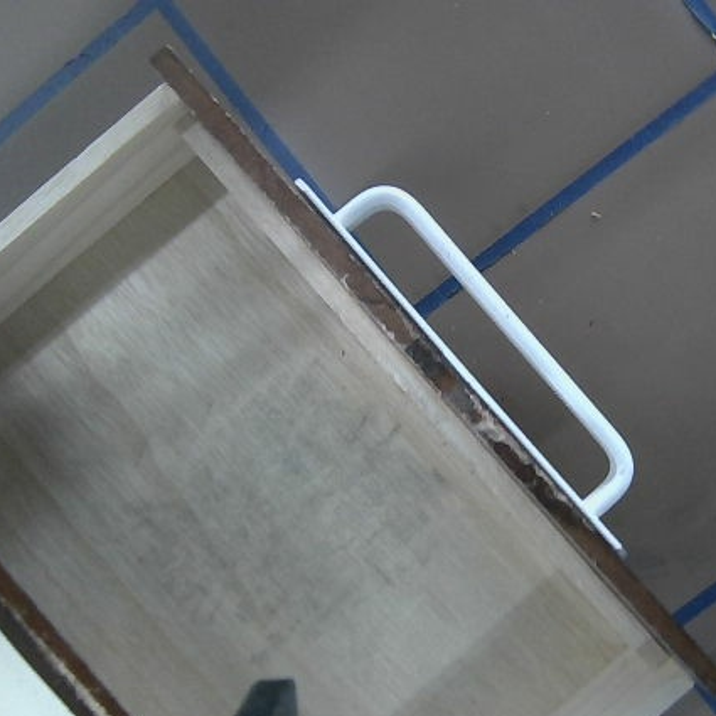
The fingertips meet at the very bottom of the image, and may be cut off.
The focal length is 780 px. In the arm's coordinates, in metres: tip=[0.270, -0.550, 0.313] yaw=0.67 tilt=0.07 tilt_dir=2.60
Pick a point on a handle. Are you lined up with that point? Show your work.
Handle: at (384, 197)
Where the gripper would land: (513, 517)
Gap right in the image: about -0.049 m
Gap up in the image: about 0.137 m
Image right, in the arm's axes = (cos(yaw), sin(yaw)) = (cos(0.67), sin(0.67)) = (0.784, 0.621)
Image up, in the arm's axes = (-sin(yaw), cos(yaw)) = (-0.621, 0.784)
Move = gap right * image right + gap up * image up = -0.049 * (0.784, 0.621) + 0.137 * (-0.621, 0.784) = (-0.123, 0.077) m
New position = tip + move = (0.270, -0.550) + (-0.123, 0.077) = (0.147, -0.473) m
Distance to move = sqrt((-0.123)^2 + 0.077^2) = 0.145 m
Lined up (within 0.02 m)? 0.145 >= 0.02, so no
